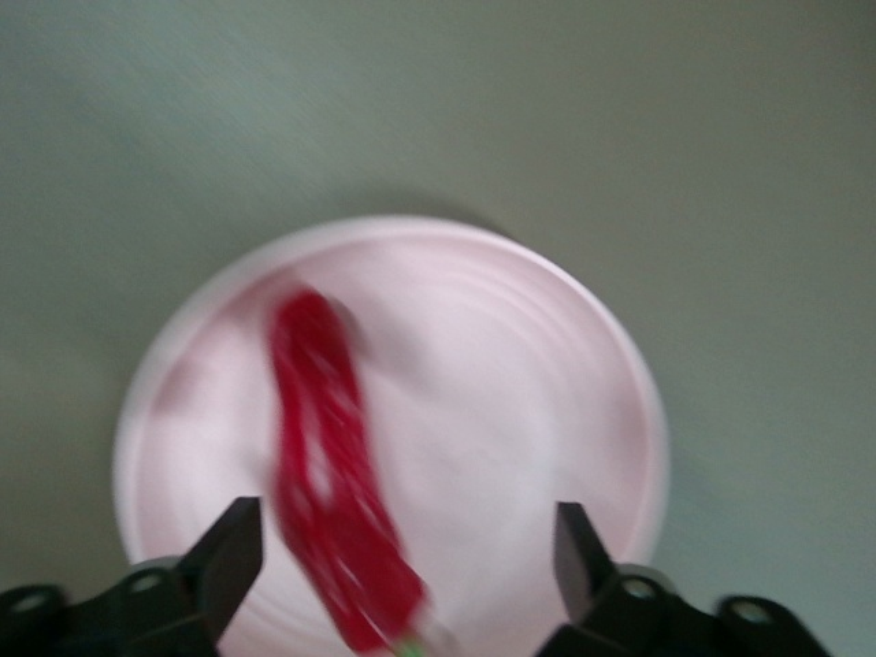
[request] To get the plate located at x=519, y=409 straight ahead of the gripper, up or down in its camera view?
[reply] up
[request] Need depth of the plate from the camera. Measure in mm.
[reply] 211
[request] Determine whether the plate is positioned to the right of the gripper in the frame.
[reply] yep
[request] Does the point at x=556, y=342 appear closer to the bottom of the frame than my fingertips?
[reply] nope
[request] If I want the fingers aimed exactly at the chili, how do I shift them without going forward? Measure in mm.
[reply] 27 left / 9 up
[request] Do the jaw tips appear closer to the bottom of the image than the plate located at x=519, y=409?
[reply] yep
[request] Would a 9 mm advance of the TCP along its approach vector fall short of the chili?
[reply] yep
